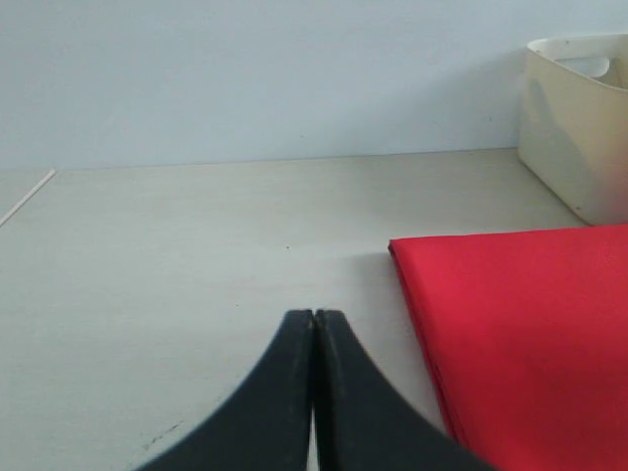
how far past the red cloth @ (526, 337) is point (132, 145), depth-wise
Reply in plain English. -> It's 32.7 cm deeper.
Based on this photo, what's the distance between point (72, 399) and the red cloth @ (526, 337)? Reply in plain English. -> About 32.3 cm, straight-line.
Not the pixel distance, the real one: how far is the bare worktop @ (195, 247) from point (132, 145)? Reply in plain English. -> Estimated: 24.6 cm.
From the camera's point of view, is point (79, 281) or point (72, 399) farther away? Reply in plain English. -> Point (79, 281) is more distant.
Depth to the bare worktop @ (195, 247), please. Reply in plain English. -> Maybe 51.9 cm.
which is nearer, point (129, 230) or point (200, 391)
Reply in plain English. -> The closer one is point (200, 391).
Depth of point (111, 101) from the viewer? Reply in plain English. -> 64.4 cm, roughly.
